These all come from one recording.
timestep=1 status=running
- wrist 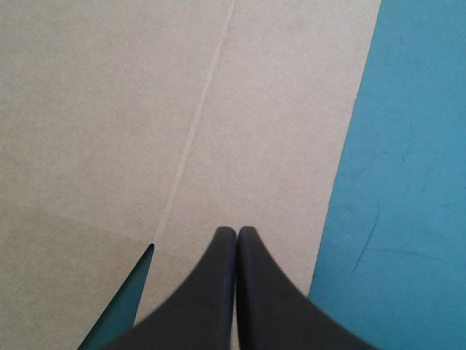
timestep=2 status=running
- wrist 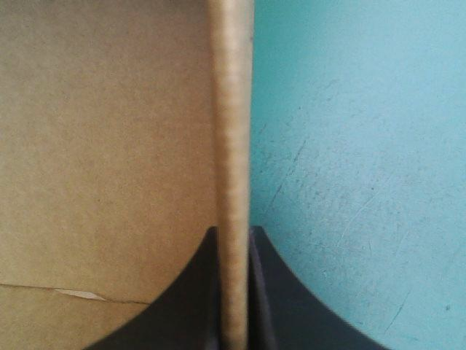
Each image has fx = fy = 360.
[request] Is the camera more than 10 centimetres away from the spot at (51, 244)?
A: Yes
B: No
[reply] A
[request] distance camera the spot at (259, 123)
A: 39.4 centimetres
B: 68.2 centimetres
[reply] A
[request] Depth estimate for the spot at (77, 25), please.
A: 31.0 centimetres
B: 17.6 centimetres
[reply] B
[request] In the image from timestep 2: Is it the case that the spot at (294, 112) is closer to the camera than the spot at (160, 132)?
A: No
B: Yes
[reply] A
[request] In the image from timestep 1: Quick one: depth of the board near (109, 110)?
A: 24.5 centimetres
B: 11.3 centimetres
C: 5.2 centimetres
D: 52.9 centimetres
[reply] A
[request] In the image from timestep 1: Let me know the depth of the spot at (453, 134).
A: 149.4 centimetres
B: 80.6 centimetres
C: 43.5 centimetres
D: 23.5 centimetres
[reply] D
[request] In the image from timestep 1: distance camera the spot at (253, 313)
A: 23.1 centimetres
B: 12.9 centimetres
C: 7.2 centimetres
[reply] C
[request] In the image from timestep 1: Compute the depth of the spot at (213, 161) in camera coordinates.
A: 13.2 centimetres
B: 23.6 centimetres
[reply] B
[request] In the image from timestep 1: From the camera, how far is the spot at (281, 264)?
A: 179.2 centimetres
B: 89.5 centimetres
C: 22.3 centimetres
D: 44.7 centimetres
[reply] C
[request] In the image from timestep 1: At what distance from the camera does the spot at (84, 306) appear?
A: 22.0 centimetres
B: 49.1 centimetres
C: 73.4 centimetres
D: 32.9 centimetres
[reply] A
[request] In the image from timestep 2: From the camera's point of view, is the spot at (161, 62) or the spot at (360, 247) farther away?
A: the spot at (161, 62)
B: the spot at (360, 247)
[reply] B
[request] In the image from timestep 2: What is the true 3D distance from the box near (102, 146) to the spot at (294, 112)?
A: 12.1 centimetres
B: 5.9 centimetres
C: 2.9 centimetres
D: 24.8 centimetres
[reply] D
